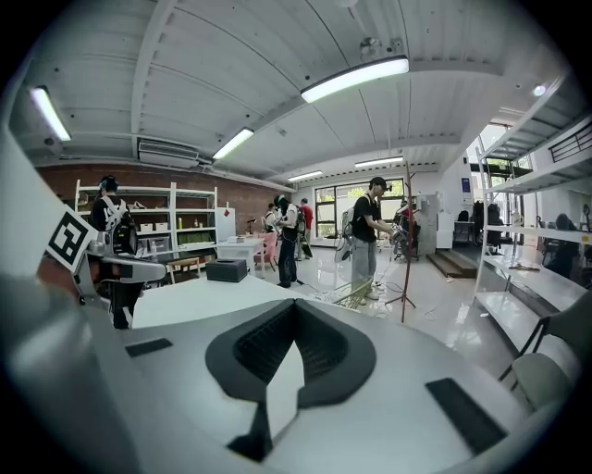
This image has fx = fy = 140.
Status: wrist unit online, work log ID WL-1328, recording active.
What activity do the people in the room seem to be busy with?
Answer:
Possibly testing or using wearable equipment
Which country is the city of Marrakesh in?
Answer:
Morocco
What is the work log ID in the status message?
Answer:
The work log ID is WL-1328.
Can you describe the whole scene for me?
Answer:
This is a wide fisheye view of a bright indoor workspace with a white ceiling, long lights and a shiny pale floor. Several people are standing around the room, some wearing backpack-like gear, with white shelves on both sides. A dark gripper fills the foreground, and a dark box sits on a white table just beyond it.
Is the table located at (184, 302) in excess of 20 cm from the lens? Answer in JSON.
Answer:
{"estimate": true}
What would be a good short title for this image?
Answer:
Gripper's view of a busy workshop
